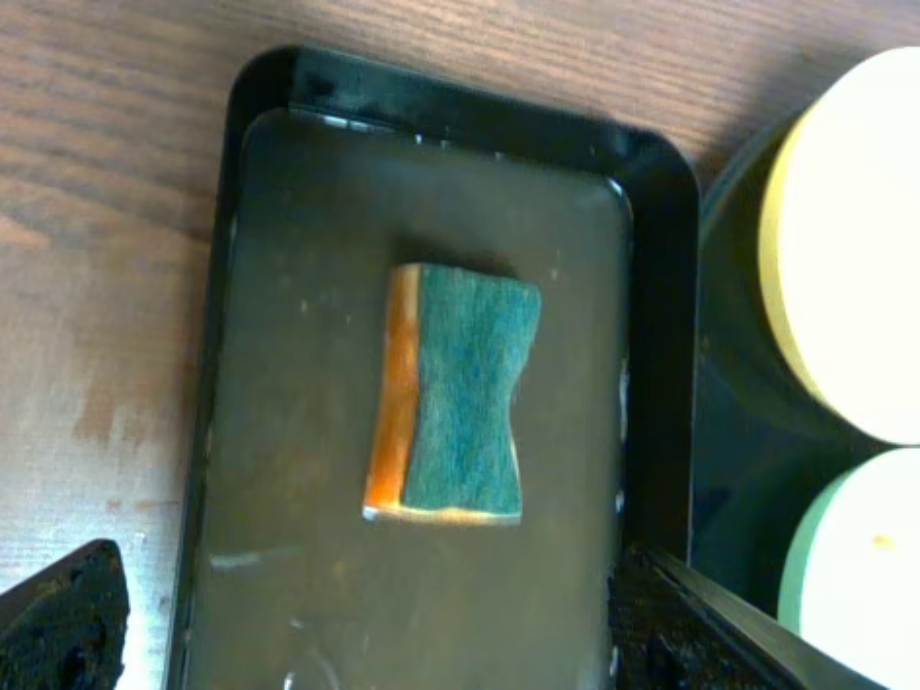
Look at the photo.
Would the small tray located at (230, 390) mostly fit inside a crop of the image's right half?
No
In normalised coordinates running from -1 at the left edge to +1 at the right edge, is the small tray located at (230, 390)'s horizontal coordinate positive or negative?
Negative
